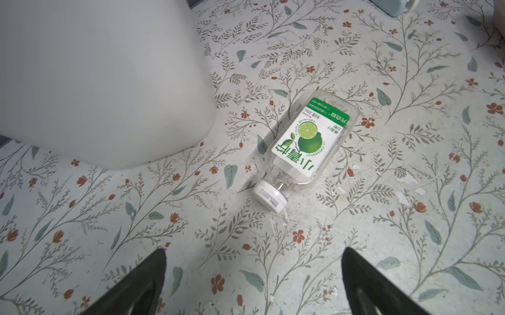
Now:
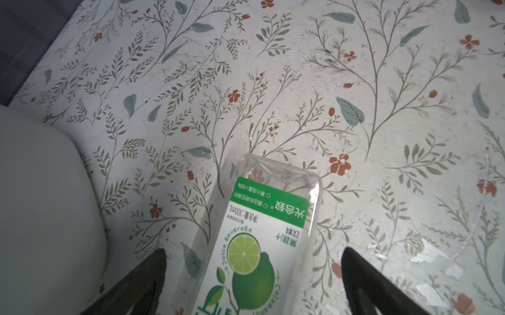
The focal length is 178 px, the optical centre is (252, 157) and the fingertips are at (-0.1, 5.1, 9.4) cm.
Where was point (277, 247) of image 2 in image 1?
[326, 132]
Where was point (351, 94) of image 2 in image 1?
[386, 89]
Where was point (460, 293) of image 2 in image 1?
[419, 202]
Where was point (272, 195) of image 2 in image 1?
[330, 109]
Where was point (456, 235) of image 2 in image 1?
[427, 175]
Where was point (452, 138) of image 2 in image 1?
[442, 128]
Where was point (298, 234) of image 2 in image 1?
[340, 129]
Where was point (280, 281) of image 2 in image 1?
[325, 145]
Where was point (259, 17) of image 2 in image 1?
[339, 31]
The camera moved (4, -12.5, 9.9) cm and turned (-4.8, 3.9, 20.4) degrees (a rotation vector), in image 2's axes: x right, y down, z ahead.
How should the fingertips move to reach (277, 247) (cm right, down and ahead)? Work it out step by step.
Same point in image 1: (326, 132)
Lens distortion: small
Corrected for the turn = (326, 132) rotated by (4.8, -3.9, -20.4) degrees = (298, 95)
Shift in y = 95 - 247 = -152 px
Pixels from centre = 95 - 157 = -62 px
Depth = (focal length · move down - pixels from centre · move ahead) / shift = (178 · (-12.5) - (-62) · 9.9) / (-152) = (-2225 - (-613.8)) / (-152) = -1611.2 / (-152) = 10.6 cm
Right of the camera ≈ 1.5 cm
Down from the camera ≈ 5.0 cm
From the fingertips = (right, down, depth) - fingertips = (1.5, 5.0, 10.6) - (-0.1, 5.1, 9.4) = (1.6, -0.1, 1.2) cm
If I closed now, would that point be between the fingertips? maybe
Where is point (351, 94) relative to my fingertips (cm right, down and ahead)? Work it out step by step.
Same point in image 1: (386, 89)
Lens distortion: small
Corrected for the turn = (386, 89) rotated by (4.8, -3.9, -20.4) degrees = (340, 34)
Shift in y = 34 - 94 = -60 px
Pixels from centre = 34 - 157 = -123 px
Depth = (focal length · move down - pixels from centre · move ahead) / shift = (178 · (-12.5) - (-123) · 9.9) / (-60) = (-2225 - (-1217.7)) / (-60) = -1007.3 / (-60) = 16.8 cm
Right of the camera ≈ 9.3 cm
Down from the camera ≈ -5.5 cm
From the fingertips = (right, down, depth) - fingertips = (9.3, -5.5, 16.8) - (-0.1, 5.1, 9.4) = (9.4, -10.6, 7.4) cm
If I closed now, would that point be between the fingertips? no
